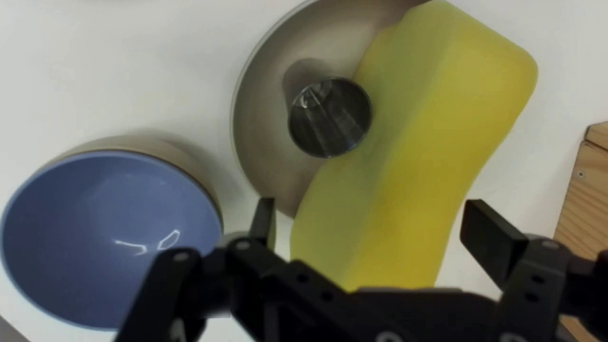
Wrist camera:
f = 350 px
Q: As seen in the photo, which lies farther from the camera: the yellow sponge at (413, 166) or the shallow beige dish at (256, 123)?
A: The shallow beige dish
